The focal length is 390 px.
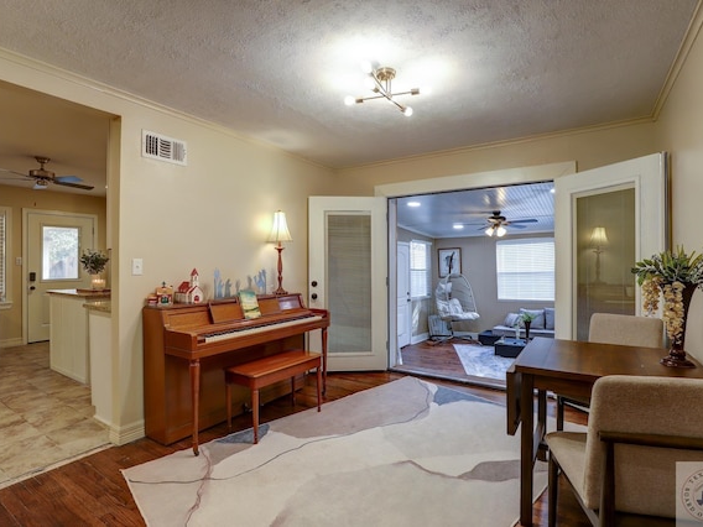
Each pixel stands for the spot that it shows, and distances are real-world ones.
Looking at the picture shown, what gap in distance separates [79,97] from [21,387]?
307 cm

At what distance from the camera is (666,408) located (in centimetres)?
117

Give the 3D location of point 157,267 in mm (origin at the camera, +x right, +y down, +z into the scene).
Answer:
(-1439, 32, 2881)

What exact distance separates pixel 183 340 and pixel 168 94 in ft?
5.61

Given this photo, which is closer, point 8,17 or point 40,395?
point 8,17

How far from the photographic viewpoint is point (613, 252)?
3.12 m

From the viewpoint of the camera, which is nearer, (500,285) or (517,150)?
(517,150)

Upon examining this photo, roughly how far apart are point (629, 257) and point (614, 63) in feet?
4.79

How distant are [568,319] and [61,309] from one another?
5140mm

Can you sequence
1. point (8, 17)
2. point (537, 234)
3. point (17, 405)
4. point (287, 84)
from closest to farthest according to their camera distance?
point (8, 17)
point (287, 84)
point (17, 405)
point (537, 234)

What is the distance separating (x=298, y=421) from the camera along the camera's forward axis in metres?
3.02

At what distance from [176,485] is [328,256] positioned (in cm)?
273

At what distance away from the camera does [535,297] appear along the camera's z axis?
813 cm

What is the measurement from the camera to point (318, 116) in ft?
10.4

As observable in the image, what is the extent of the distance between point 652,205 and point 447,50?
6.11ft

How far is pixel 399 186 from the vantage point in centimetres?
439

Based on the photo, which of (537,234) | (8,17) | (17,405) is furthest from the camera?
(537,234)

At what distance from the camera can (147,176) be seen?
2.81 metres

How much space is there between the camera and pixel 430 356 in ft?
19.9

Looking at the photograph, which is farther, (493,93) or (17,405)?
(17,405)

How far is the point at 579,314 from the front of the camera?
3.29 meters

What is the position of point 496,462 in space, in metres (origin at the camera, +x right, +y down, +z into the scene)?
(0.89, 1.22, 2.37)

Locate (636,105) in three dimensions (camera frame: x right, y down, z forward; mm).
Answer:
(2185, -1209, 2960)
